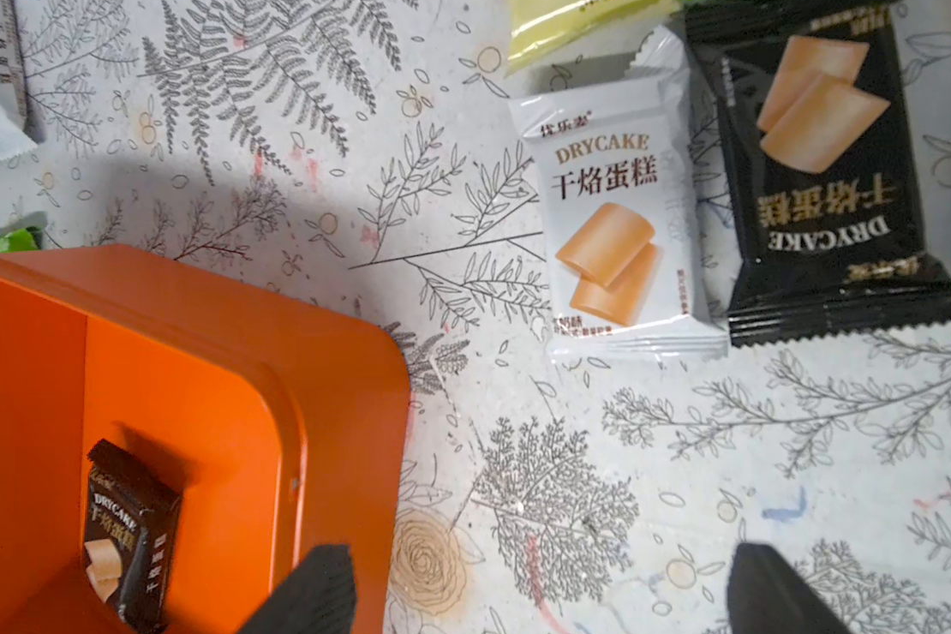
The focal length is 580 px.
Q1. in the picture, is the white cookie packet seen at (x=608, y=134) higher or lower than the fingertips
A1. In the picture, the white cookie packet seen at (x=608, y=134) appears higher than the fingertips.

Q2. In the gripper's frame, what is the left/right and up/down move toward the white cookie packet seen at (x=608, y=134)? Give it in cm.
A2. Move 1.8 cm right and 4.1 cm up.

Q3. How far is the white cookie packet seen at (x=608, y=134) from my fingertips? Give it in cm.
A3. 10.9 cm from the fingertips.

